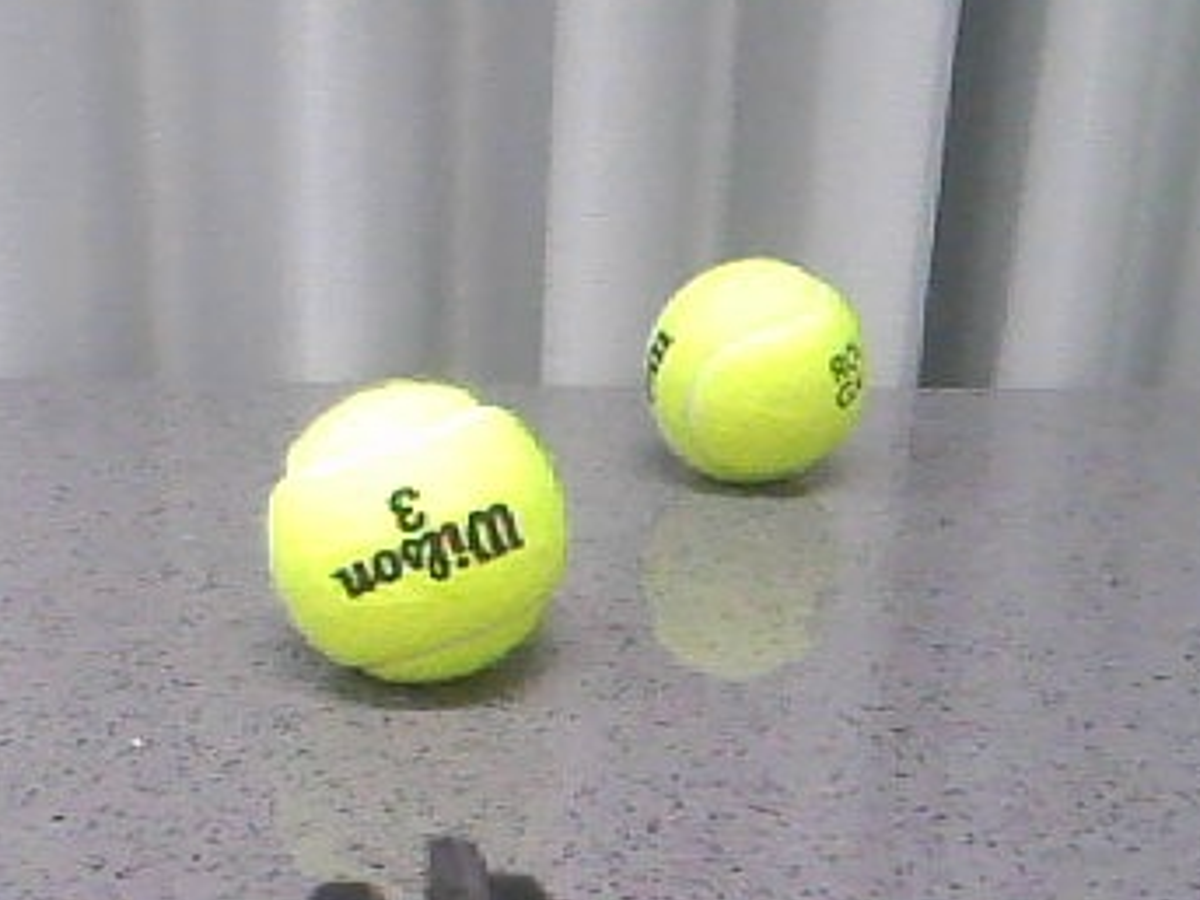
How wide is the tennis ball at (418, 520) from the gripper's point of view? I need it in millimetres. 63 mm or so.
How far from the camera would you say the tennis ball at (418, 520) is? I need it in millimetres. Estimated at 351 mm.
